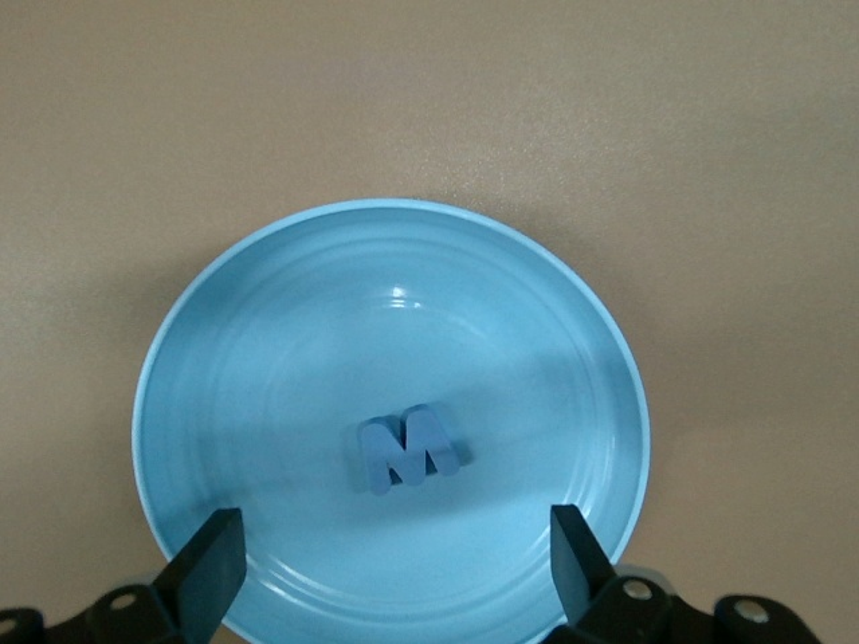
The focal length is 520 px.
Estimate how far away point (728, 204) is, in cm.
20.4
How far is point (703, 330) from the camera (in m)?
0.212
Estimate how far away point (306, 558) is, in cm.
22.4
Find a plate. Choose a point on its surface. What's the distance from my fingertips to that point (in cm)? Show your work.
Where the fingertips would meet: pixel (398, 513), depth: about 16.4 cm
Plate: pixel (269, 349), depth: about 20.8 cm
Ahead = object depth - fingertip depth = 20.8 - 16.4 = 4.4 cm
Right of the fingertips: about -5.5 cm
Down from the fingertips: about -5.0 cm
Straight-line distance = sqrt(ahead^2 + right^2 + down^2) = sqrt(4.4^2 + (-5.5)^2 + (-5.0)^2) = 8.6 cm
